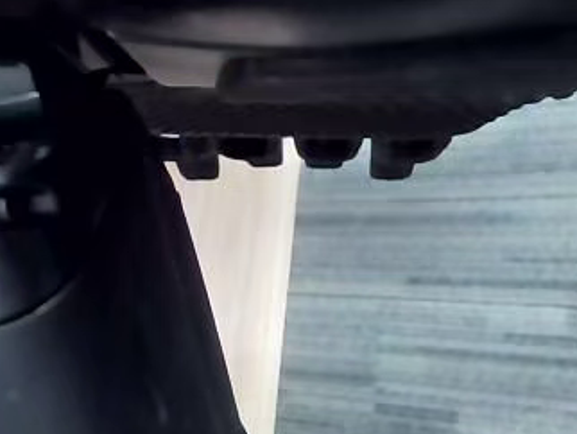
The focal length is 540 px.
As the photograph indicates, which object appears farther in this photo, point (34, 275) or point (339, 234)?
point (339, 234)

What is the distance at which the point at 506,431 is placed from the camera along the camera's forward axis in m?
0.548

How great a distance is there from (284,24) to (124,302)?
0.033 metres

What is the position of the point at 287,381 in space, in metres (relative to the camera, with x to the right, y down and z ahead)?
(-0.002, 0.197, 0.634)

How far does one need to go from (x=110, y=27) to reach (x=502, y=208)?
2.009ft

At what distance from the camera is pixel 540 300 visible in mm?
575

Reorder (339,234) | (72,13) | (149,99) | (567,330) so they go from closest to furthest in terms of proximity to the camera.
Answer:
1. (72,13)
2. (149,99)
3. (567,330)
4. (339,234)

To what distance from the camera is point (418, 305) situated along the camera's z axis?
0.611 meters

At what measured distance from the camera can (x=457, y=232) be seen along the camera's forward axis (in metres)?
0.621

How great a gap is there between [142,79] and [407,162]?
55mm

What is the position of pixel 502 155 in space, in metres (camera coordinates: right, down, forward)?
(0.234, -0.066, 0.630)

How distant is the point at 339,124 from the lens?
84 mm

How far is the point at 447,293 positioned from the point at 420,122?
554 millimetres

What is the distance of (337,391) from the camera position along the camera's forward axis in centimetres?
61.1

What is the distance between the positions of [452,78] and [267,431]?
62.2 centimetres

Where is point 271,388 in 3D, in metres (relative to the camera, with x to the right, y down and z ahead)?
(-0.021, 0.207, 0.635)

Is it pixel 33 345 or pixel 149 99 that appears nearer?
pixel 33 345

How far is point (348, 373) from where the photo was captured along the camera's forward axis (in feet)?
2.011

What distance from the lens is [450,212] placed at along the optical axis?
2.067 feet

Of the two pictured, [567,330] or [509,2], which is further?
[567,330]

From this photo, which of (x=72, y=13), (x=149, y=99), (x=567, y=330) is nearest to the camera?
(x=72, y=13)

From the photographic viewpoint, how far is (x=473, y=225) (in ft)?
2.027

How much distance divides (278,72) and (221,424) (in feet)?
0.153
